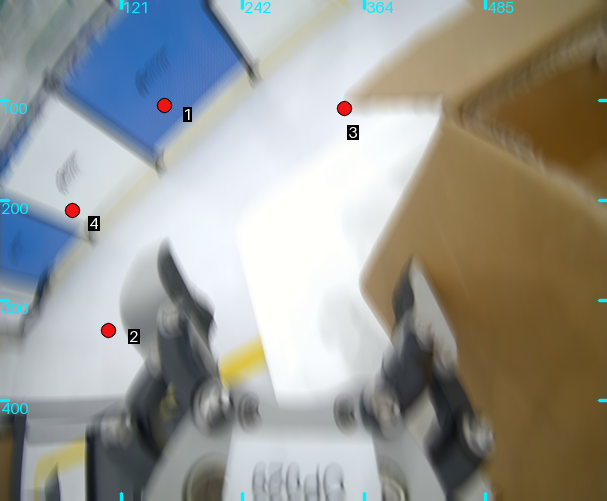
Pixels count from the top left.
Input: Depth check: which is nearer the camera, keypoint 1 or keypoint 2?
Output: keypoint 2
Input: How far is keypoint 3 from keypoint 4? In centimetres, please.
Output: approximately 325 cm
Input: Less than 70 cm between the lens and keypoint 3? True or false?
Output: false
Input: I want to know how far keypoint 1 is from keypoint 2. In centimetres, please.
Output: approximately 217 cm
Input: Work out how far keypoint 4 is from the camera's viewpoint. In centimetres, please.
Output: approximately 260 cm
